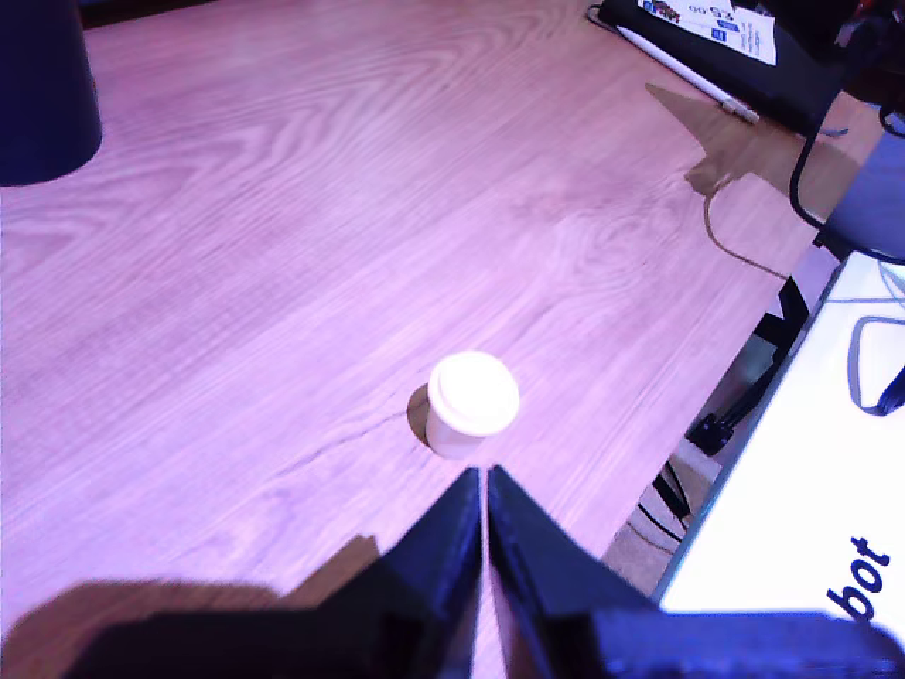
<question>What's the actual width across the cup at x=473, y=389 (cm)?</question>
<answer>4 cm.</answer>
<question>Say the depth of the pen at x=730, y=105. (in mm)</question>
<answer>527 mm.</answer>
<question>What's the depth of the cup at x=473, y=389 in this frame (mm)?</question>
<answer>254 mm.</answer>
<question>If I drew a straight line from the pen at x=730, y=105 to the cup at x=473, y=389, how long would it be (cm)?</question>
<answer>41 cm.</answer>
